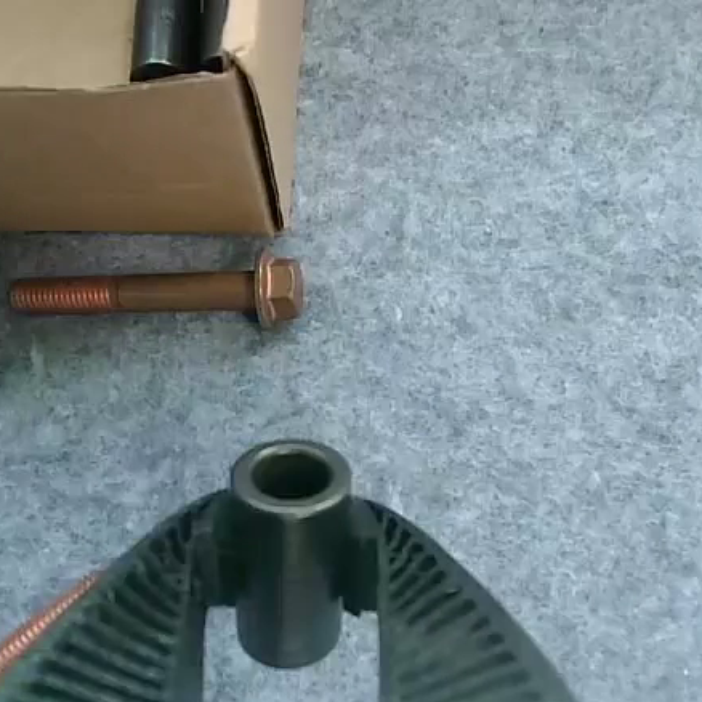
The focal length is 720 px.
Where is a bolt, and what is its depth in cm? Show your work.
Position in the image: (156, 290)
Edge pixels: (10, 289), (302, 289)
Size in the image = 302 - 10 = 292 px
Real size ~ 7.3 cm
Depth = focal length * real size / size in the image = 720 * 7.3 / 292 = 18.0 cm
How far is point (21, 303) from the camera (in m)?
0.182
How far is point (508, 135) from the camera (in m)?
0.205
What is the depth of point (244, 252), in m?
0.194
